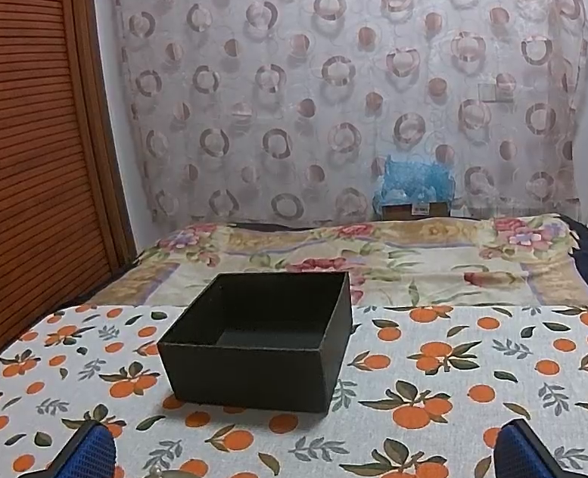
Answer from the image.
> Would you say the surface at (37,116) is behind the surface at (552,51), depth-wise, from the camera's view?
no
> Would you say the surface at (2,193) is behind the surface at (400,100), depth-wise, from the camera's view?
no
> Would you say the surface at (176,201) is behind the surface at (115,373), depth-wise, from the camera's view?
yes
